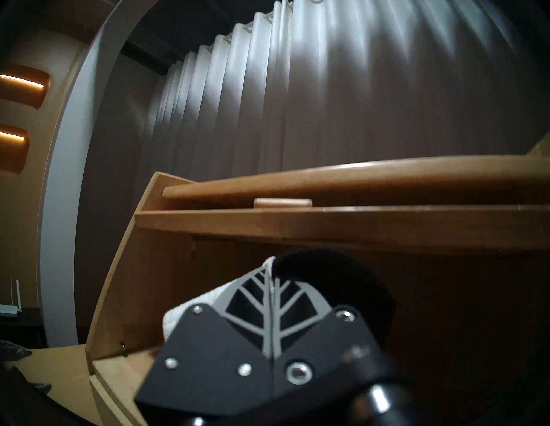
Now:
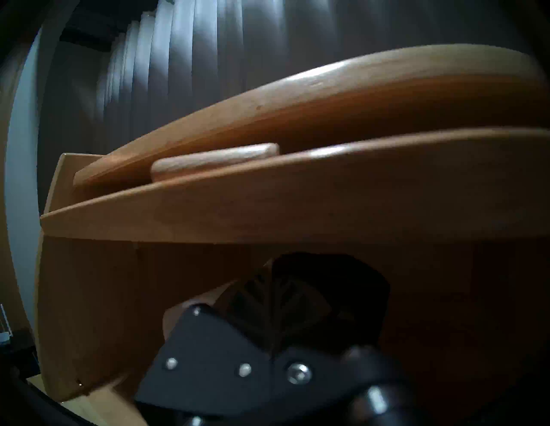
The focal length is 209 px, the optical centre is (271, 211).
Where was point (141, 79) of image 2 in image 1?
[193, 107]
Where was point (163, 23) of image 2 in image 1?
[219, 61]
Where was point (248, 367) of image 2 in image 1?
on the gripper
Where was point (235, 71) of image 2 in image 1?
[277, 116]
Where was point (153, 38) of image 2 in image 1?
[208, 72]
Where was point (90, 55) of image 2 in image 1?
[147, 74]
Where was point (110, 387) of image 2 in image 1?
[149, 352]
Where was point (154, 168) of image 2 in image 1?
[255, 203]
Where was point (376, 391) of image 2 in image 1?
on the gripper
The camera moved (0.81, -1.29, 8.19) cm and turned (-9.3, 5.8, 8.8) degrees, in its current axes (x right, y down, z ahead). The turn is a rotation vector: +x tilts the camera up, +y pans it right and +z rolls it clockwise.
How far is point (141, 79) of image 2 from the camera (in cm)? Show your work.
In image 1: (193, 107)
Lens distortion: too large to triangulate
Depth ≈ 136.1 cm
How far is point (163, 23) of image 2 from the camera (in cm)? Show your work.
In image 1: (219, 61)
Lens distortion: too large to triangulate
Depth ≈ 125.5 cm
